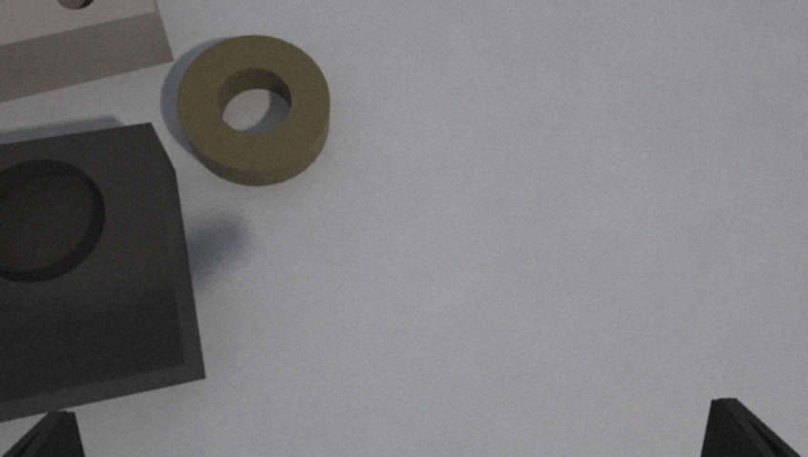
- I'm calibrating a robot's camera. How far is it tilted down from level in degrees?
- 71 deg
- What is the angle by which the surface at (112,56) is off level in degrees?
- 90 deg
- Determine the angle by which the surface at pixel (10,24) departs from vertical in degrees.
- 90 deg
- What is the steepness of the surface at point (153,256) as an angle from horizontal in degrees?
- 0 deg
